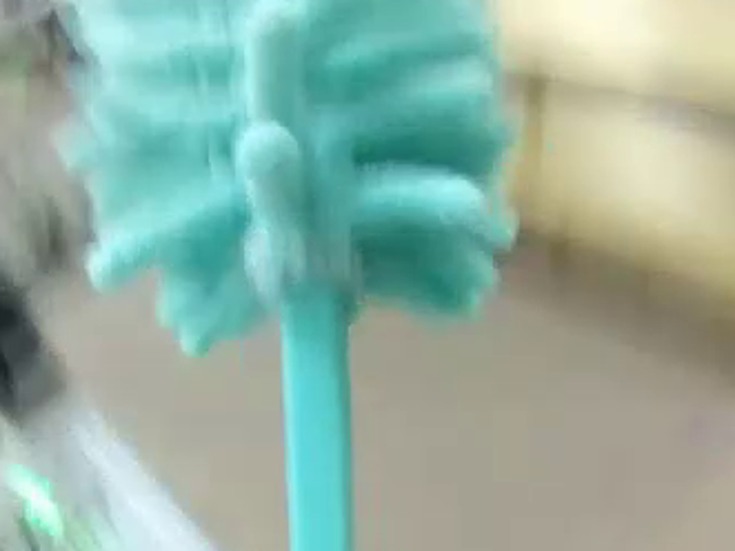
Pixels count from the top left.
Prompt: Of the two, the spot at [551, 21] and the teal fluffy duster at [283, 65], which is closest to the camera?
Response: the teal fluffy duster at [283, 65]

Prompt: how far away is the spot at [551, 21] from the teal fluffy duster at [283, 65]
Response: 53.6 cm

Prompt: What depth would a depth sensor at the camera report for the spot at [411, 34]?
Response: 11.5 cm

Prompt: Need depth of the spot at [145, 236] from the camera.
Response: 12.5 cm

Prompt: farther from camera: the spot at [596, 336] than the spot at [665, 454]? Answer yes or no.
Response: yes

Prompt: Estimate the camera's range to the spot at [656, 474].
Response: 66.1 cm

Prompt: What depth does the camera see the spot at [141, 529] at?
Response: 99.4 cm

